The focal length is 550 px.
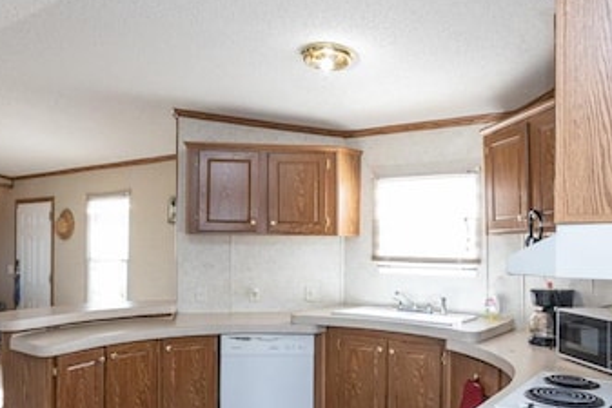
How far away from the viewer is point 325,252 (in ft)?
14.2

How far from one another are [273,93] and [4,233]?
616 cm

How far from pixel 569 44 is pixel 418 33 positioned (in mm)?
1091

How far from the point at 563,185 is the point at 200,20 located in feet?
5.67

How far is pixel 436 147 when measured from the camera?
4.05 metres

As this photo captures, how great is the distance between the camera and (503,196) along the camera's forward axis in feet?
10.8

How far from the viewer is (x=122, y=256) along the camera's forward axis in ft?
21.3

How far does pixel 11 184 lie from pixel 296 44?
6638 millimetres

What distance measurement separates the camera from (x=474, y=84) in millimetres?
3267

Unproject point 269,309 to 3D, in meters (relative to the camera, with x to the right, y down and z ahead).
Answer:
(-0.28, 0.81, 4.19)

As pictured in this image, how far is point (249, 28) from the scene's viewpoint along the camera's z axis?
2601mm

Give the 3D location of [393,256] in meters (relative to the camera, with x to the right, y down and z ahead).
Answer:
(0.65, 0.40, 4.18)

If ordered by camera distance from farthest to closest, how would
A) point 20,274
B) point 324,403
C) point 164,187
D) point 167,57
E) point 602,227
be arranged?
1. point 20,274
2. point 164,187
3. point 324,403
4. point 167,57
5. point 602,227

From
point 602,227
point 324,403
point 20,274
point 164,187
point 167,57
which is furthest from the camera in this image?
point 20,274

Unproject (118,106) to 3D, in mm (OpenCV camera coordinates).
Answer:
(-1401, -726, 4124)

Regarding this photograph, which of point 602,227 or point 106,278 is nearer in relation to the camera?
point 602,227

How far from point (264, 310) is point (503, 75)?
2.33 m

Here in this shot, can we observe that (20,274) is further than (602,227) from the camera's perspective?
Yes

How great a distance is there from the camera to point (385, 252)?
4.22 meters

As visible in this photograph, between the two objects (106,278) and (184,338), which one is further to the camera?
(106,278)

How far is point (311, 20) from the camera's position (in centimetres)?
251

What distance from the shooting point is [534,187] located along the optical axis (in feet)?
9.68

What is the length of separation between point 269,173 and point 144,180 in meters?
2.77
